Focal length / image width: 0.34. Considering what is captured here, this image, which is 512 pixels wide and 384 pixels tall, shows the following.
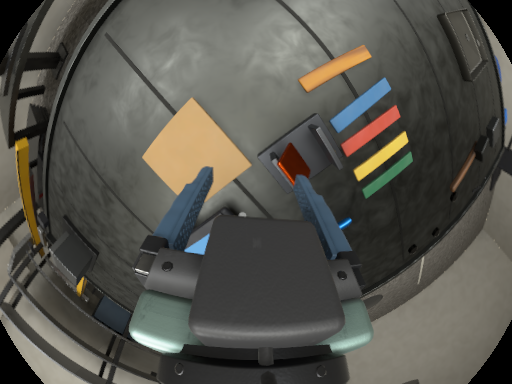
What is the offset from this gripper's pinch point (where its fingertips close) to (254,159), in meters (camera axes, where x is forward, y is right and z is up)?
(0.172, -0.001, 0.051)

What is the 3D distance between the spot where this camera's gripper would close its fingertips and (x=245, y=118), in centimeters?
18.4

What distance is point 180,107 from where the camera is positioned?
0.290 metres

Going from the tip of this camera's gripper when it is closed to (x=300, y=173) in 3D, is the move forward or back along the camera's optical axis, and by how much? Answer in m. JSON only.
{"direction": "forward", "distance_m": 0.122}

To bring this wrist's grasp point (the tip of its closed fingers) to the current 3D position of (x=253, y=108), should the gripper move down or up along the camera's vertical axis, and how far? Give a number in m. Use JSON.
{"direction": "up", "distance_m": 0.141}

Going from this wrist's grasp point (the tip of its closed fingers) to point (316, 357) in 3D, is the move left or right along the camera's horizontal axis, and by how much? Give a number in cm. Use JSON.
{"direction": "right", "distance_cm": 1.6}

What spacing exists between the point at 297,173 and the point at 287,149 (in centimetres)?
4.4

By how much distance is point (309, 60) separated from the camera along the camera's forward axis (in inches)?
9.63

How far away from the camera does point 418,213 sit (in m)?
0.400

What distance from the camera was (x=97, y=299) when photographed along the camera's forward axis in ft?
6.942

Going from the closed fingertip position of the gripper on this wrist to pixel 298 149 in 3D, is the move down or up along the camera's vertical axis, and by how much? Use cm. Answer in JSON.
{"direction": "up", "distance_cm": 6.5}

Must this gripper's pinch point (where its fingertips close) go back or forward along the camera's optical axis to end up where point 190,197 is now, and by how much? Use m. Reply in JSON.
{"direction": "back", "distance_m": 0.057}

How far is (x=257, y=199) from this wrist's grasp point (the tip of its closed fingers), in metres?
0.216

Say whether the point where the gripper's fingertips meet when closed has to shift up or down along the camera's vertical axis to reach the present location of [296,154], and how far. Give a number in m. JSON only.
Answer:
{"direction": "up", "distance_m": 0.054}

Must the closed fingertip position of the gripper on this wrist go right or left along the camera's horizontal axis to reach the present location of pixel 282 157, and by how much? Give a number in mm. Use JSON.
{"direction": "right", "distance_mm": 43}

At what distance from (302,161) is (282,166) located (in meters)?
0.068

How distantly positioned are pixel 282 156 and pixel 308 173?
7.4 cm

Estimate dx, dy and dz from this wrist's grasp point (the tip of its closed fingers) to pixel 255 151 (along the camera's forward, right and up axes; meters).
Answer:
(0.164, 0.001, 0.066)

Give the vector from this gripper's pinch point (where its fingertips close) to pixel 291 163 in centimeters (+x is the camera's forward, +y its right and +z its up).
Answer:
(11.0, 6.0, 3.4)

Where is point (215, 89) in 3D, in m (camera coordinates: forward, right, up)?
(0.276, -0.075, 0.191)
